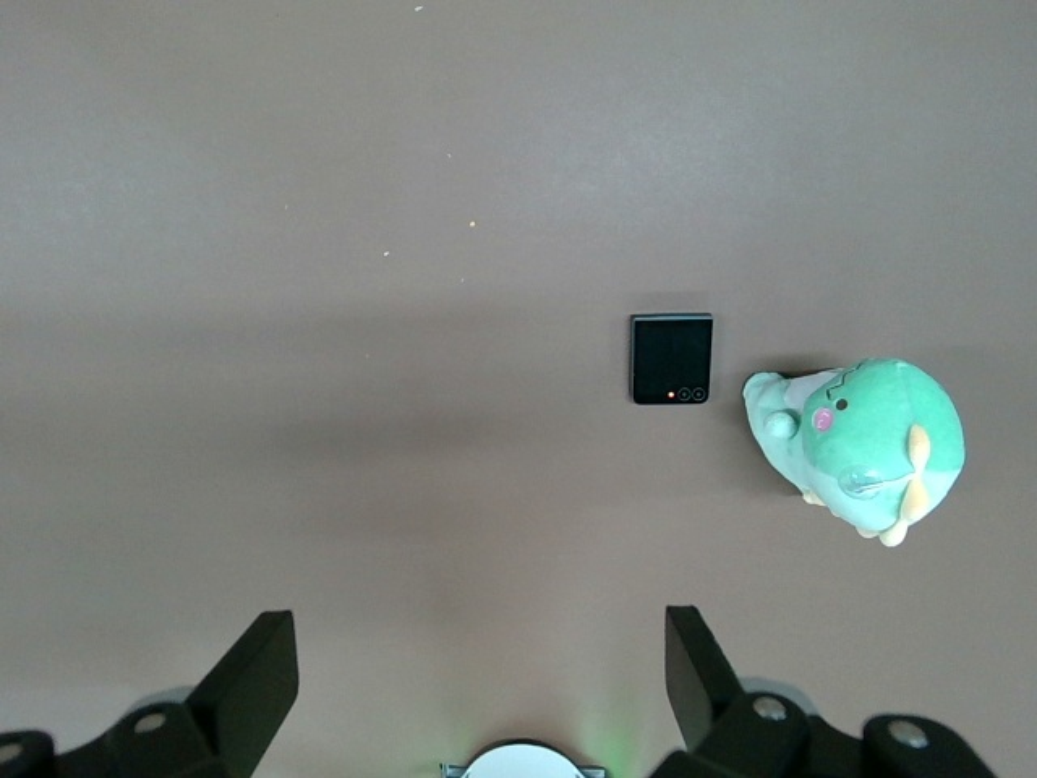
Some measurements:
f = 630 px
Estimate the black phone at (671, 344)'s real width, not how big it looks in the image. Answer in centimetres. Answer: 7.2 centimetres
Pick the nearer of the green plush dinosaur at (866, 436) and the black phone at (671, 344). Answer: the green plush dinosaur
